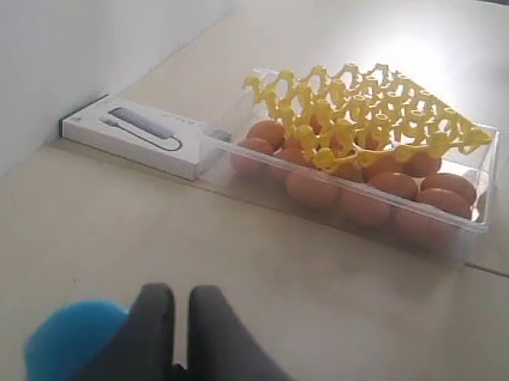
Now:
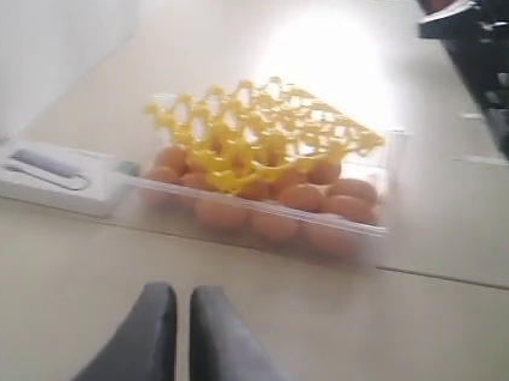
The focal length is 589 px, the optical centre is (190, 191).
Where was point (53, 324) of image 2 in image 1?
[142, 269]
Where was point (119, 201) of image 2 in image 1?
[210, 166]
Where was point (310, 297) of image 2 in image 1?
[395, 283]
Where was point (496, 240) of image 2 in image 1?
out of view
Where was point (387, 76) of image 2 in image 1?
[489, 80]
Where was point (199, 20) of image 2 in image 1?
[297, 6]
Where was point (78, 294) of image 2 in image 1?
[167, 246]
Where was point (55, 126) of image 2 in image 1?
[151, 90]
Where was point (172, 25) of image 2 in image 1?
[269, 8]
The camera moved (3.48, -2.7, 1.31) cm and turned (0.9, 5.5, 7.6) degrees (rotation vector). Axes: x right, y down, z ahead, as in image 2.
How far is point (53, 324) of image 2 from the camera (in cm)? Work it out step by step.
Match in image 1: (142, 269)
Lens distortion: small
With the camera's turn undone = (142, 269) rotated by (-0.9, -5.5, -7.6) degrees = (96, 289)
Disparity in x = 96 - 53 = 43 px
Pixels from centre = 96 - 190 = -94 px
Depth = (focal length * move right - pixels from centre * move ahead) / disparity = (589 * 3.48 - (-94) * 1.31) / 43 = (2049.72 - (-123.14)) / 43 = 2172.86 / 43 = 50.5 cm
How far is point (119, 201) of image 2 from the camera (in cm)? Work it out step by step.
Match in image 1: (210, 166)
Lens distortion: small
With the camera's turn undone = (210, 166) rotated by (-0.9, -5.5, -7.6) degrees = (151, 177)
Disparity in x = 151 - 119 = 32 px
Pixels from centre = 151 - 190 = -39 px
Depth = (focal length * move right - pixels from centre * move ahead) / disparity = (589 * 3.48 - (-39) * 1.31) / 32 = (2049.72 - (-51.09)) / 32 = 2100.81 / 32 = 65.7 cm
